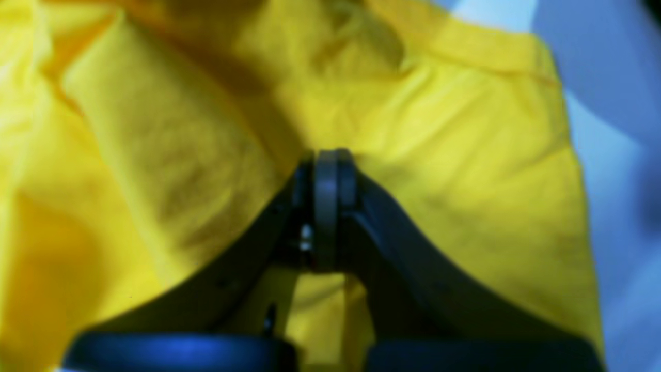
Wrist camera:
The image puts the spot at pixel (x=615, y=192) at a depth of 12.4 cm.
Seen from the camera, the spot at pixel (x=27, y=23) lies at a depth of 14.1 cm.
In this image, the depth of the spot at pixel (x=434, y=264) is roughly 6.3 cm.
